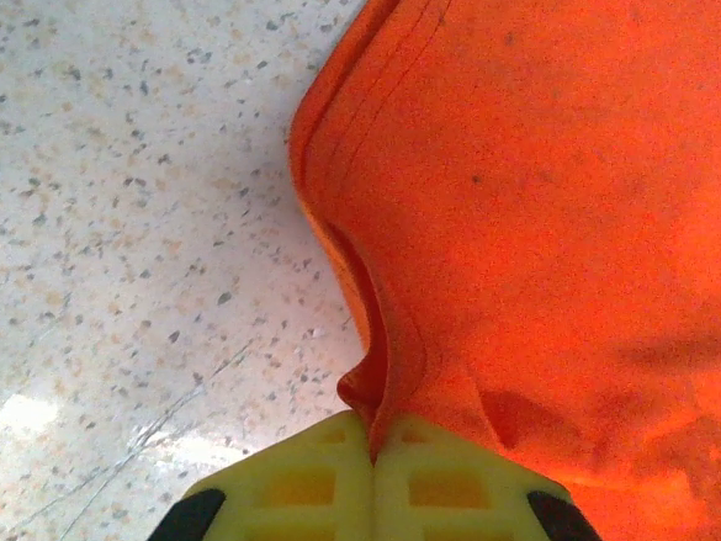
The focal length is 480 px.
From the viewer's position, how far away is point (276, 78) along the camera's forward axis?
141 mm

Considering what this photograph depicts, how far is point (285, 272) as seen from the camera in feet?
0.50

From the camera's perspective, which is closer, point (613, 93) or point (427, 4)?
point (427, 4)

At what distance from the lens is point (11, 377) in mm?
137

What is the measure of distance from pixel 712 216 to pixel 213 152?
0.18 meters

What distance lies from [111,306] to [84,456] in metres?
0.05

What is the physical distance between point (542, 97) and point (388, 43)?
0.181 feet

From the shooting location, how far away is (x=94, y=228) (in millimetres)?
135

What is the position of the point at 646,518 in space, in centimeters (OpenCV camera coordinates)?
(11.7, 10.2, 19.5)

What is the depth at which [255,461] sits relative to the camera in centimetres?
7.2

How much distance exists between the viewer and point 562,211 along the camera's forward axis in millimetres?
166

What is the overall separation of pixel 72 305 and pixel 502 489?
12.7cm

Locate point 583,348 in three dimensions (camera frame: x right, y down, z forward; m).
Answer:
(0.083, 0.029, 0.177)

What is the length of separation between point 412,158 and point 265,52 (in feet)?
0.18

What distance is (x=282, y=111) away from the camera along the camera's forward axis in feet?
0.47

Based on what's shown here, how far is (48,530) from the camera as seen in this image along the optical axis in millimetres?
147

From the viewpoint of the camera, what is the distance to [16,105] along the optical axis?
0.12 metres

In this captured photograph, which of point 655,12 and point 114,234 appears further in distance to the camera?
point 655,12

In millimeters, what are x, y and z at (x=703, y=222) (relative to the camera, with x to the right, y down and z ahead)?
(133, -19, 182)

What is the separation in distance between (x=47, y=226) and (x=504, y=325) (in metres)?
0.14

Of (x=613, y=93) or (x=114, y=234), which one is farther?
(x=613, y=93)
